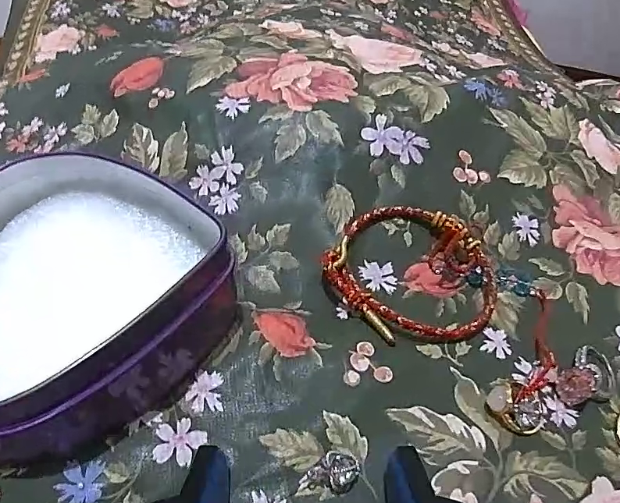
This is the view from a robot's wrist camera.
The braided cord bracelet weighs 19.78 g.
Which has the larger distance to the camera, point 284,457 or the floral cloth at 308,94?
floral cloth at 308,94

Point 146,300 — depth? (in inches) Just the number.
4.8

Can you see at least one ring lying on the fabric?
Yes, there is.

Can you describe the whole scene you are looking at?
A dark green cloth printed with pink and red flowers covers the surface. An open purple tin with a bright white inside sits on the left, and a red-and-gold braided bracelet and some rings lie to its right. The dark tips of your gripper show at the bottom edge.

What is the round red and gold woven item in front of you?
It is a braided cord bracelet.

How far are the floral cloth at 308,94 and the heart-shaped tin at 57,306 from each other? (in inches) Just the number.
5.4

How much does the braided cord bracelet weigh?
19.78 g

